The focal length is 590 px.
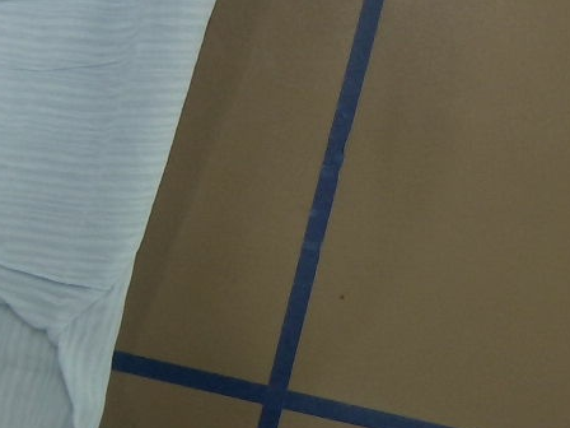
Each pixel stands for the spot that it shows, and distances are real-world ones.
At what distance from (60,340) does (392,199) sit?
0.571 ft

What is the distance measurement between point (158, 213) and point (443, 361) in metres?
0.161

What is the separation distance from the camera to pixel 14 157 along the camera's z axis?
0.289 m

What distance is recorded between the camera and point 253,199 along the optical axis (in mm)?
294

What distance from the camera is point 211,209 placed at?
294 mm

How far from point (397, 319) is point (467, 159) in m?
0.088

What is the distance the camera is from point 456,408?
0.298m

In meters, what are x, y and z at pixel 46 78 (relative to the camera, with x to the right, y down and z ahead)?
(-0.117, -0.067, 0.289)

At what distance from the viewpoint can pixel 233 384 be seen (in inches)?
11.66

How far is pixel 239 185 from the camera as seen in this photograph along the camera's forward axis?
0.965 feet

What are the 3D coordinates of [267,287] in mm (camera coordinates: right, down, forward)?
(-9, 37, 296)

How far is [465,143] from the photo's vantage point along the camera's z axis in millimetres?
295

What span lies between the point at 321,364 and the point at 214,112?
137 mm

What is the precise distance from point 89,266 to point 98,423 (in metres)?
0.076

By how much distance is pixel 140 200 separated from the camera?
282 millimetres

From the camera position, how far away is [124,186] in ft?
0.921

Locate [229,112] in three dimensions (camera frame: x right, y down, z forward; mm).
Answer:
(-28, -51, 293)

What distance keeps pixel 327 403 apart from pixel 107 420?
0.109 meters
